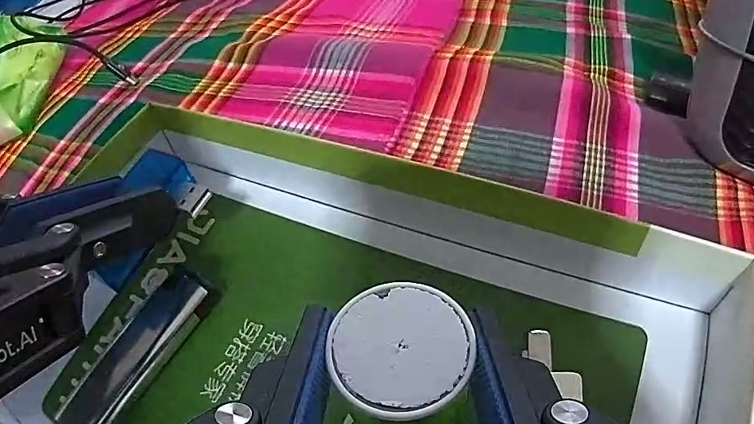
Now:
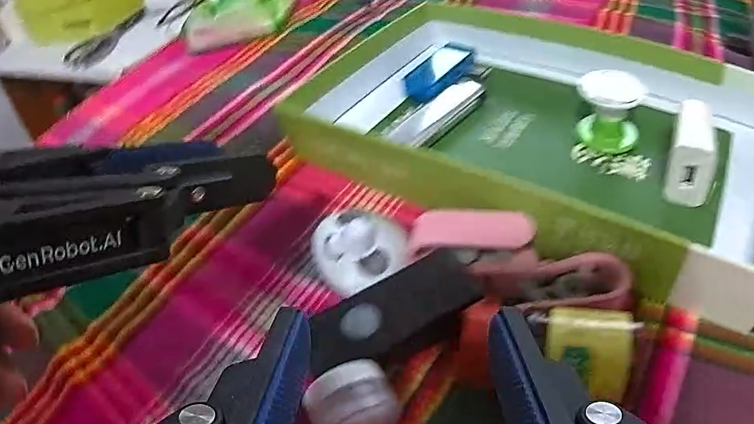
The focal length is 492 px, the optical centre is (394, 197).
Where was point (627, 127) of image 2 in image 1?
hidden
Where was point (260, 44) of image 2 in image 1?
[7, 153]
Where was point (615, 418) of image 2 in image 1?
on the gripper
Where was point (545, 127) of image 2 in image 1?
hidden
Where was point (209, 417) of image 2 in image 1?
on the gripper
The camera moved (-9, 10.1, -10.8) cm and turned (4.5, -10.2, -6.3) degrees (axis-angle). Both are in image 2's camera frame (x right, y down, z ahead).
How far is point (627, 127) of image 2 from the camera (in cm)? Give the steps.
Match in image 1: hidden, so can't triangulate
Depth by eye: about 23.4 cm
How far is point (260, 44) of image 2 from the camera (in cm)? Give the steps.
Match in image 1: (7, 153)
Lens distortion: too large to triangulate
Depth by eye: about 40.7 cm
